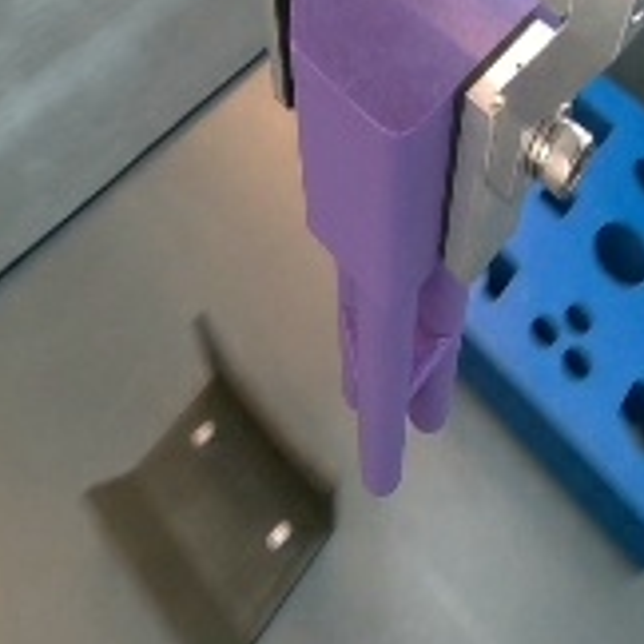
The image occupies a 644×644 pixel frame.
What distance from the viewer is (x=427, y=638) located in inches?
15.70

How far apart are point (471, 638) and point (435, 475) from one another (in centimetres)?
8.2

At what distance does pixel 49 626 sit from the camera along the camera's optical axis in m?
0.407

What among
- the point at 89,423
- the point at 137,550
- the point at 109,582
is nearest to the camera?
the point at 137,550

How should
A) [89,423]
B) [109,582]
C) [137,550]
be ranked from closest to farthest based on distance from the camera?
[137,550], [109,582], [89,423]

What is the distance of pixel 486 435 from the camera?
44.6cm

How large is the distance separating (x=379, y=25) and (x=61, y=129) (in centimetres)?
45.8

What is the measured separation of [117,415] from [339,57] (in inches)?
15.27

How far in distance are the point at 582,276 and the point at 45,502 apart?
0.391 meters

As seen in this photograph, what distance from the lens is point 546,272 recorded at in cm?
43.8

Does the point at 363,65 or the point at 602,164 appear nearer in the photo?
the point at 363,65

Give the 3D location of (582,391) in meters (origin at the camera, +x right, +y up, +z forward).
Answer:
(0.173, -0.035, 0.404)

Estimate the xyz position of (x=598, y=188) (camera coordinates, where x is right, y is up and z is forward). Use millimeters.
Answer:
(214, 77, 464)

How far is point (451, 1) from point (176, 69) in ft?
1.555

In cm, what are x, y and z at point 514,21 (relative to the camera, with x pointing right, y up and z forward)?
(3.6, 4.2, 11.0)

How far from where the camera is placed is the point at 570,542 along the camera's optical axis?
41.8 centimetres

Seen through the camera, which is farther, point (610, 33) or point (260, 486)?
point (260, 486)

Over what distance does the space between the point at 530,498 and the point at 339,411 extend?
0.141 meters

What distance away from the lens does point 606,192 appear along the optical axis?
1.520 feet

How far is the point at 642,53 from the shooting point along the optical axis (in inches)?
21.20

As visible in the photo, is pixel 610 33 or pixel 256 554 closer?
pixel 610 33

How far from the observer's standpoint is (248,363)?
47.0cm

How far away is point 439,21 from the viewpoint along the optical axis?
0.365 feet
